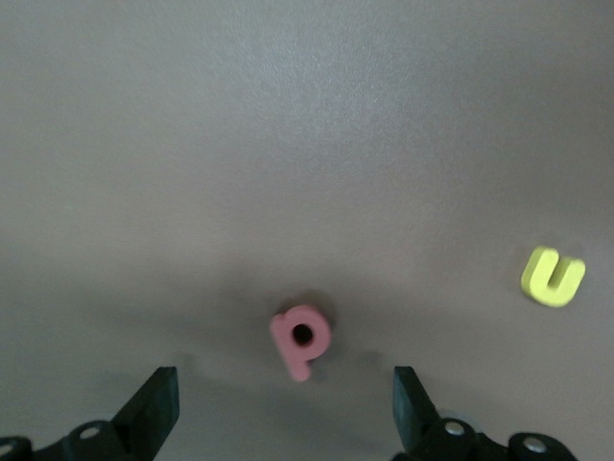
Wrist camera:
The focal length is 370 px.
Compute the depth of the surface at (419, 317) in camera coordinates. 17.5 cm
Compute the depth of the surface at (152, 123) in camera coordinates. 16.3 cm
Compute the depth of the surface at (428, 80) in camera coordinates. 16.3 cm
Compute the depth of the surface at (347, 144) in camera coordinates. 16.5 cm
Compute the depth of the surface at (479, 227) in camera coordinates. 17.1 cm
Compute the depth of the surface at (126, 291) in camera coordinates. 17.1 cm
